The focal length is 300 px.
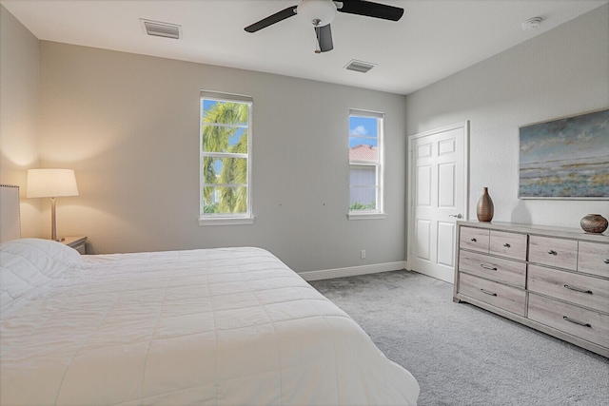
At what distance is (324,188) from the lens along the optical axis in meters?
4.21

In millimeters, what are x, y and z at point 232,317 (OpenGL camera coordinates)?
(-298, -474, -1230)

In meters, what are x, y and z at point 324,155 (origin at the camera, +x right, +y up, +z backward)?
(0.29, 0.68, -4.21)

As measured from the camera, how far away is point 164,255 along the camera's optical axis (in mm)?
2410

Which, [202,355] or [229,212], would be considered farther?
[229,212]

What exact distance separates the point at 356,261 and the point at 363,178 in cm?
127

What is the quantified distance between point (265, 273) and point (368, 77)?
10.6 ft

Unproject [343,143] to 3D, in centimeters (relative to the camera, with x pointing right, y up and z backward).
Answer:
(56, 87, -432)

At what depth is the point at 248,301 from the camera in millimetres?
1396

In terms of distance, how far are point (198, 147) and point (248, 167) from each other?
0.65m

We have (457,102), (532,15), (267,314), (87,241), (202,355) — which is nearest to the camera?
(202,355)

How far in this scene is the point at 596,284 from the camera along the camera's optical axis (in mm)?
2176

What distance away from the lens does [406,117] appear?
472cm

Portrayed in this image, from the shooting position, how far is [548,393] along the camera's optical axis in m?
1.80

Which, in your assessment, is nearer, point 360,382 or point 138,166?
point 360,382

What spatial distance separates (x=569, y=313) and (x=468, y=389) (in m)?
1.20

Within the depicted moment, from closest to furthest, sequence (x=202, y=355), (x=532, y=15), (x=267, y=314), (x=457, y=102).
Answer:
1. (x=202, y=355)
2. (x=267, y=314)
3. (x=532, y=15)
4. (x=457, y=102)

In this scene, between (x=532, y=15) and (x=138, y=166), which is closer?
(x=532, y=15)

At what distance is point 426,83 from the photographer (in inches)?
166

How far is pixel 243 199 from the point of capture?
387 cm

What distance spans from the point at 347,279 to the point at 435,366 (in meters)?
2.13

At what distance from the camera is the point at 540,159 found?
293cm

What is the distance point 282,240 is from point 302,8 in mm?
2721
